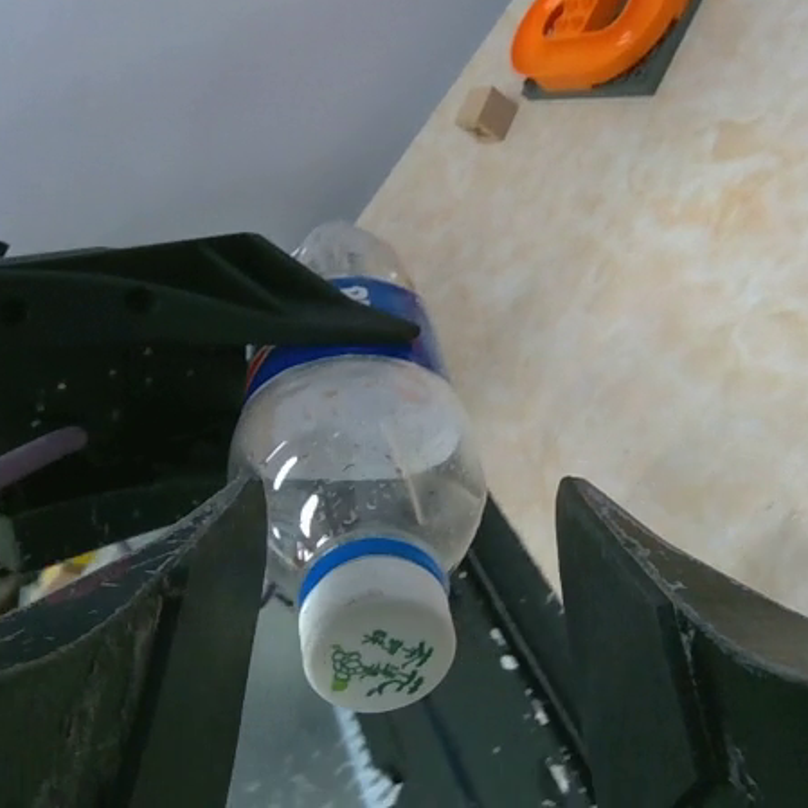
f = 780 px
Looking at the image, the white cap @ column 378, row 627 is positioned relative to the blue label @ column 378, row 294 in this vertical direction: down.
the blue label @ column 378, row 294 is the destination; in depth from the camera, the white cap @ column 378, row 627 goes farther
